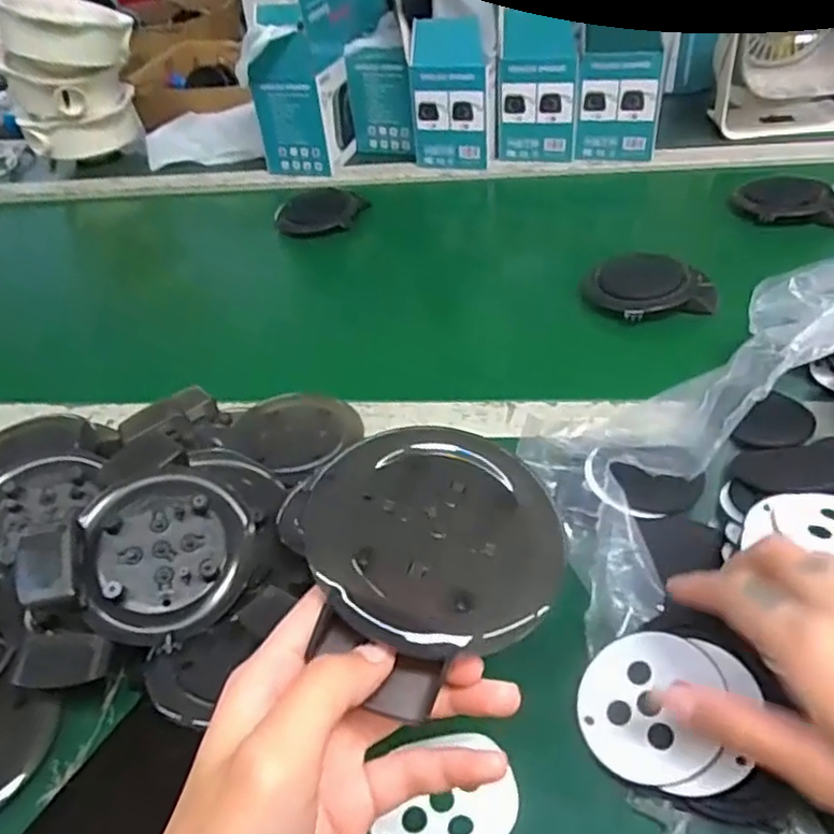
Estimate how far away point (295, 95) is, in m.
0.757
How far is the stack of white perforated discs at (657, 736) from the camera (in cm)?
29.5
